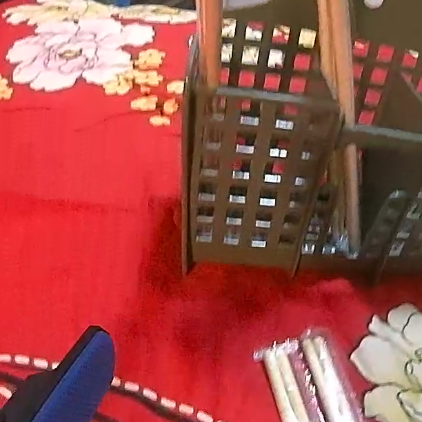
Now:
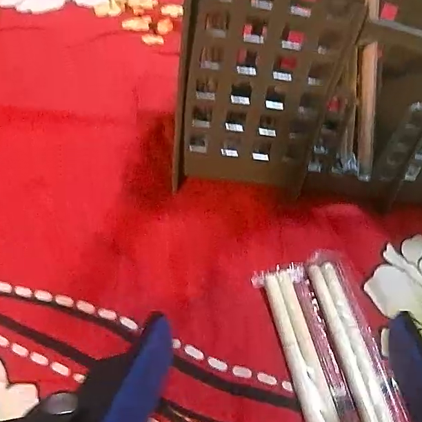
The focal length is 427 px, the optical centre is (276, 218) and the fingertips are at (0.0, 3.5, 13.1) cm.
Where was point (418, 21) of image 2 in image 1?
[392, 120]
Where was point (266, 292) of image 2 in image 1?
[265, 364]
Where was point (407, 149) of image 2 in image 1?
[389, 230]
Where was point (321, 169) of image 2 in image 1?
[313, 250]
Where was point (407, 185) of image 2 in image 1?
[392, 260]
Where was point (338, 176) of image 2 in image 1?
[329, 256]
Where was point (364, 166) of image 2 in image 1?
[352, 245]
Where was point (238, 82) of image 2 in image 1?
[235, 185]
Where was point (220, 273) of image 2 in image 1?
[225, 348]
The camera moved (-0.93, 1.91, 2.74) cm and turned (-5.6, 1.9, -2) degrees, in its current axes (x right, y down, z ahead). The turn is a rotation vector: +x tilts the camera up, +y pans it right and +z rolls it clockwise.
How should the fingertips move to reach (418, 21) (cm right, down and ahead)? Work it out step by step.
In image 1: (392, 120)
Lens distortion: too large to triangulate
Depth by eye ≈ 18.5 cm
Right of the camera ≈ 7.0 cm
Down from the camera ≈ -9.7 cm
From the fingertips = (right, down, depth) - fingertips = (7.0, -9.7, 18.5) - (0.0, 3.5, 13.1) = (7.0, -13.2, 5.4) cm
Would closing now pinch that exact spot? no
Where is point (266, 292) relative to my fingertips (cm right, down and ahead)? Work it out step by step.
In image 1: (265, 364)
Lens distortion: too large to triangulate
Depth by eye ≈ 16.4 cm
Right of the camera = (x - centre x) · depth / focal length = (266 - 276) · 16.4 / 427 = -0.4 cm
Down from the camera = (y - centre y) · depth / focal length = (292 - 218) · 16.4 / 427 = 2.8 cm
From the fingertips = (right, down, depth) - fingertips = (-0.4, 2.8, 16.4) - (0.0, 3.5, 13.1) = (-0.4, -0.7, 3.3) cm
Would closing now pinch that exact spot? no
